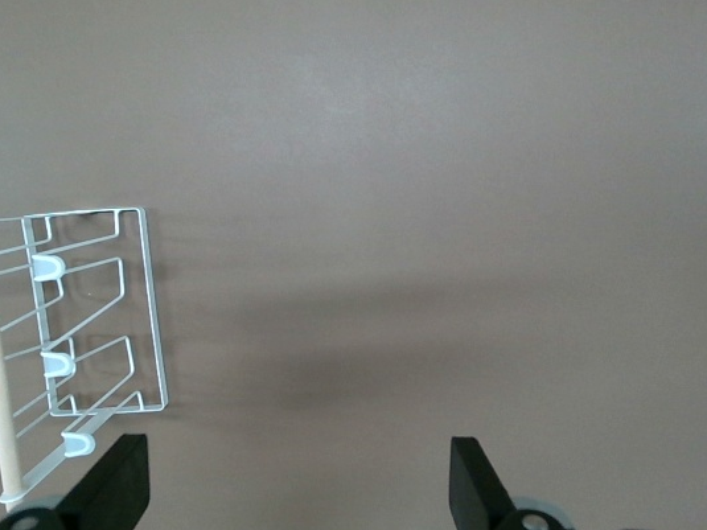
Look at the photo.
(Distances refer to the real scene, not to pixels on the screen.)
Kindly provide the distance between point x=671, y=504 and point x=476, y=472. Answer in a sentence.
That's roughly 607 millimetres.

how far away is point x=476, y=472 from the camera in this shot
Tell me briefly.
Estimated at 128 millimetres.

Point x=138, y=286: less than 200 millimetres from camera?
no

